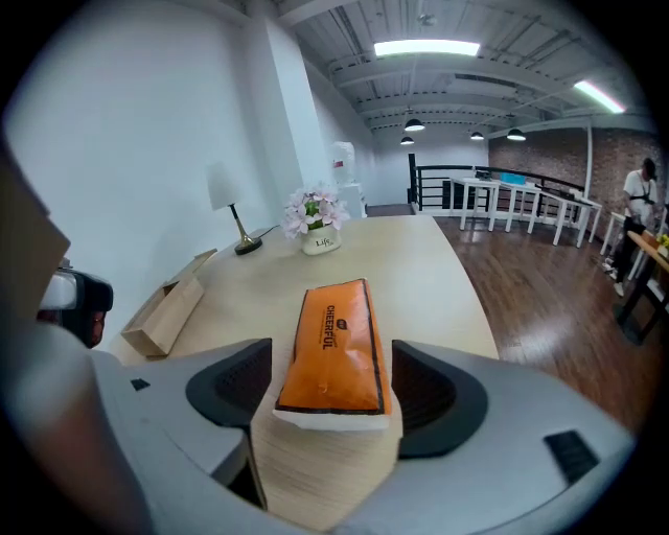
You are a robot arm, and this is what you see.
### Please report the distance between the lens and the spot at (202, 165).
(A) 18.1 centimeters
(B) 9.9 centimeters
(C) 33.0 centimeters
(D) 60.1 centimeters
D

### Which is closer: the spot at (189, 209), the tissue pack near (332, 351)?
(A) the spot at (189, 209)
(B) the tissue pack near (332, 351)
B

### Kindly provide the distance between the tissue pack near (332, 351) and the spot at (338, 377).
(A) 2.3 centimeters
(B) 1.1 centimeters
A

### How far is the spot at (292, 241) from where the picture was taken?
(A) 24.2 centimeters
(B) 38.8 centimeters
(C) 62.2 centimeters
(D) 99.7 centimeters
C

